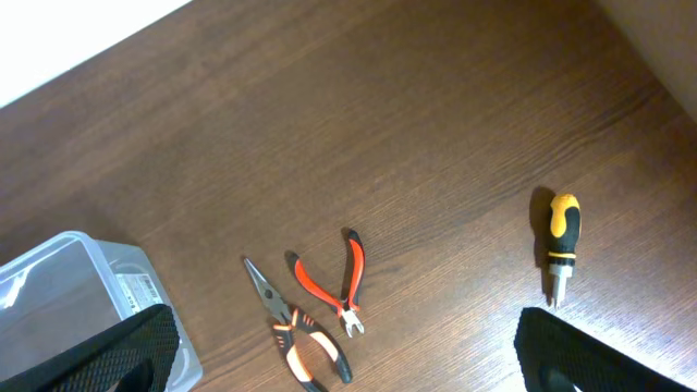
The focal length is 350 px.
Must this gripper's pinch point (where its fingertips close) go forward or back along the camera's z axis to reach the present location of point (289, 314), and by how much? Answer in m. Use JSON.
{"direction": "forward", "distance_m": 0.281}

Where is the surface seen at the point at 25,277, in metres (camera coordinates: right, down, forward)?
(-0.339, 0.087, 0.371)

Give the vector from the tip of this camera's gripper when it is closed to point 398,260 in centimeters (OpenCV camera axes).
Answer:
(5.8, 3.8, 29.3)

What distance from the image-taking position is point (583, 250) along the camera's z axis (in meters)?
0.38

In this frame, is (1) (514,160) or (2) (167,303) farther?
(1) (514,160)

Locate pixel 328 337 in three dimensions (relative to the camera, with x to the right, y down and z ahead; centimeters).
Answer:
(-1.8, 15.0, 37.2)

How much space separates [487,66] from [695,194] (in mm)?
268

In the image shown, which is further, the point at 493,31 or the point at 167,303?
the point at 493,31

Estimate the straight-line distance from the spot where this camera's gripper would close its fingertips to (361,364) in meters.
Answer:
0.31

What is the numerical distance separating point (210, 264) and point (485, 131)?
0.35 metres

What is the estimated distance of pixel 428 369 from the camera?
1.206ft

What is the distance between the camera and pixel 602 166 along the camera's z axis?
0.40 metres

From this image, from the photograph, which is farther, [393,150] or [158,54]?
[158,54]

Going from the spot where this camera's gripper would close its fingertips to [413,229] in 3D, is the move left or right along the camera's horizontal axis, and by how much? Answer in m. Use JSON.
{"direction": "right", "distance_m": 0.076}

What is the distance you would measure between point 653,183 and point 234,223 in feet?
1.55

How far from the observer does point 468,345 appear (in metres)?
0.37

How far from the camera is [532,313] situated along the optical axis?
0.09 m

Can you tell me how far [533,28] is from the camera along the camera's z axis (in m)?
0.43

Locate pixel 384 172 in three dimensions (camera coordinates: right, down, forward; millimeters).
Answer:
(45, -25, 405)

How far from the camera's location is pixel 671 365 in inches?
14.21

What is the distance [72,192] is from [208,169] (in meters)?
0.17

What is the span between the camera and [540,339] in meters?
0.08

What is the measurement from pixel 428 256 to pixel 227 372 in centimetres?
25.0

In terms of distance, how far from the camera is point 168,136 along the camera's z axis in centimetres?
42.2

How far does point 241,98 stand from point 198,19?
12.5 cm
